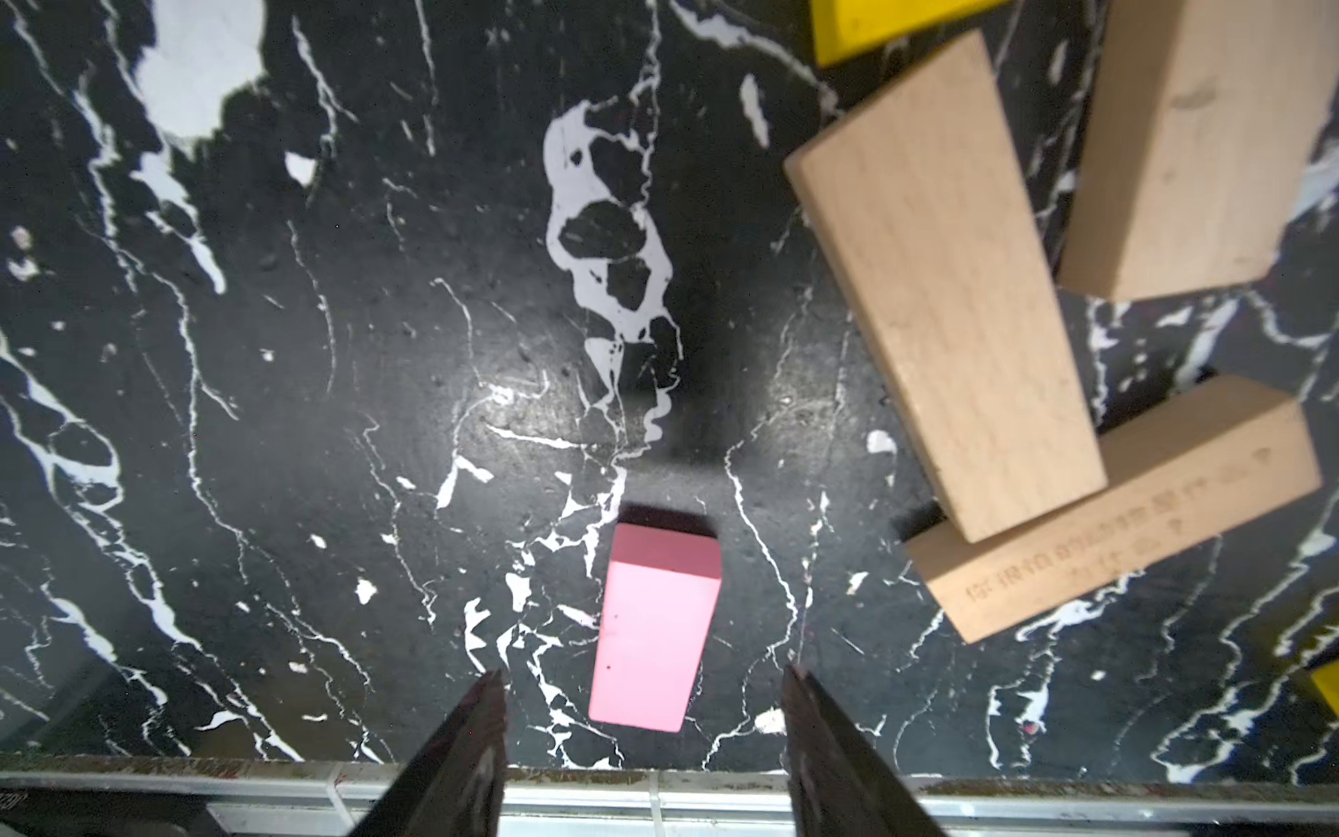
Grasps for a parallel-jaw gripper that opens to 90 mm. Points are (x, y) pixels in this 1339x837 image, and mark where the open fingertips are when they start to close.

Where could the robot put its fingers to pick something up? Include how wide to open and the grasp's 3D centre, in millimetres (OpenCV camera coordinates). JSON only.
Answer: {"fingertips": [[566, 606], [734, 634]], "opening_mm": 50, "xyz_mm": [0, 54, 139]}

